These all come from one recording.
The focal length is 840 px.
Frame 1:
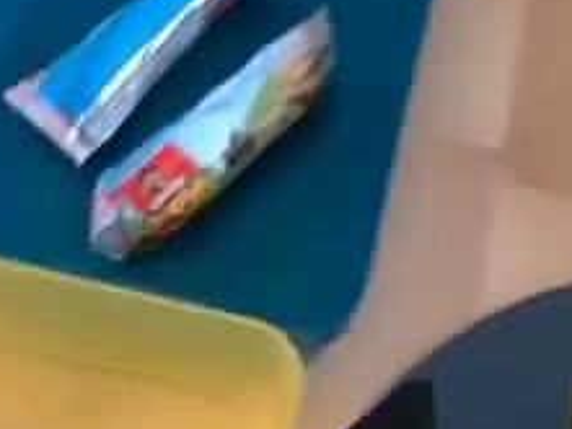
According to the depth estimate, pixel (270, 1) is 15.9 in from the camera.
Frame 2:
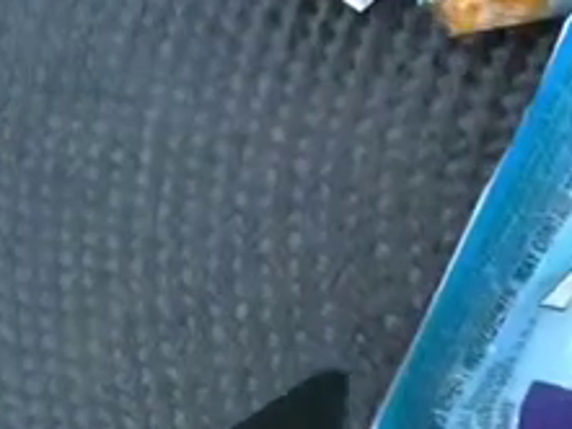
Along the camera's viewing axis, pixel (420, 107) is 5.4 in out.
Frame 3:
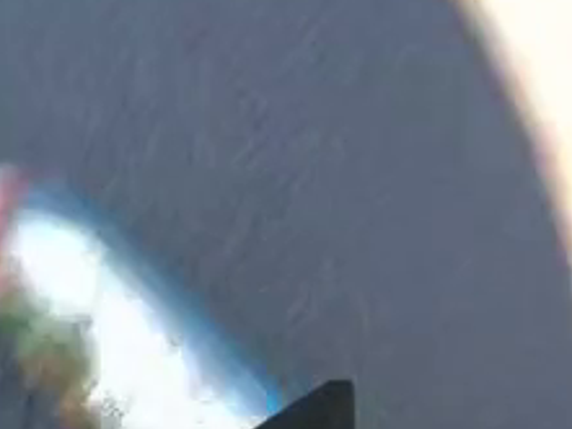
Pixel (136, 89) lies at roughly 7.7 in from the camera.
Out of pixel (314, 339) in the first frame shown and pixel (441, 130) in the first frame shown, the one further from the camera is pixel (441, 130) in the first frame shown.
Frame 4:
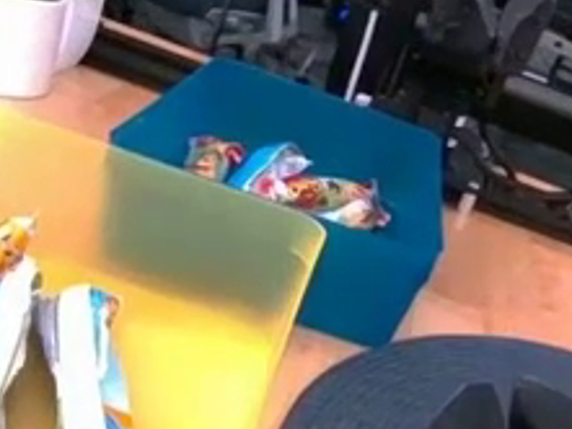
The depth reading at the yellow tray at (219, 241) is 17.4 in.
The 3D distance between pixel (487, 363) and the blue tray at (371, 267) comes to 4.0 in.
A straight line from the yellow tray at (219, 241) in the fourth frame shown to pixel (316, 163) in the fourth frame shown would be 9.9 in long.
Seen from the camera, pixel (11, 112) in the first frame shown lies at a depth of 14.3 in.
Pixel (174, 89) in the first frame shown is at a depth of 14.8 in.
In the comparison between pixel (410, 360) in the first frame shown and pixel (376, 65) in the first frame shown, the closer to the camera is pixel (410, 360) in the first frame shown.
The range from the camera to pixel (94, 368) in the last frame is 13.1 in.
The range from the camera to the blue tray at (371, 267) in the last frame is 17.4 in.
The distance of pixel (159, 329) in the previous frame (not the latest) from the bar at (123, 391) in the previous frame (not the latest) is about 0.6 in.
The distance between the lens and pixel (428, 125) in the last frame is 28.7 in.
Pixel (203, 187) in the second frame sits 6.0 in from the camera.
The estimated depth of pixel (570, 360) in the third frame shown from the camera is 8.4 in.
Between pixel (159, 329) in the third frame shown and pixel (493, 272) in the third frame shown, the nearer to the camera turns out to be pixel (159, 329) in the third frame shown.
